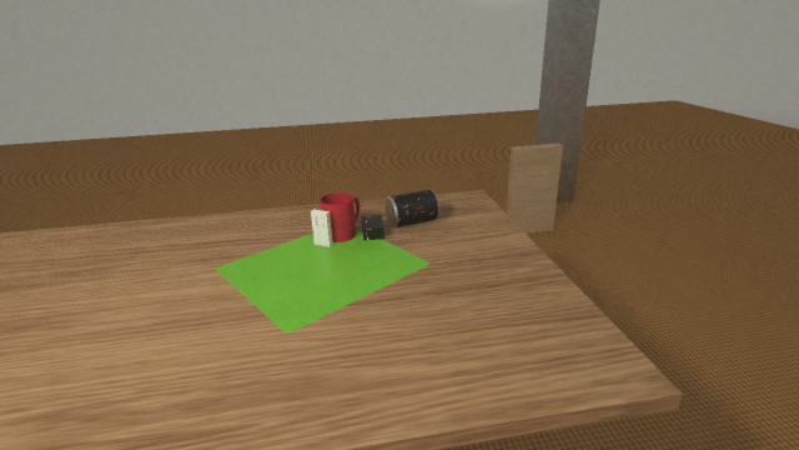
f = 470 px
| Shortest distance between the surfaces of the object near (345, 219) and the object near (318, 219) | 0.9 centimetres |
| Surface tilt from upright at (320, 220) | 1 deg |
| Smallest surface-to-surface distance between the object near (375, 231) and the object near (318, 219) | 6.8 centimetres |
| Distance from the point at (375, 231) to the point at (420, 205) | 12.2 centimetres |
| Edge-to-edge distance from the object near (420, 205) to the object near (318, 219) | 14.8 centimetres |
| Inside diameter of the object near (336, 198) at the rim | 7.1 centimetres |
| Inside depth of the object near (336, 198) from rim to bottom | 8.7 centimetres |
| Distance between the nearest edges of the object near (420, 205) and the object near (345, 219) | 6.0 centimetres |
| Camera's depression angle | 24 deg |
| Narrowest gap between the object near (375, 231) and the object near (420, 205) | 1.7 centimetres |
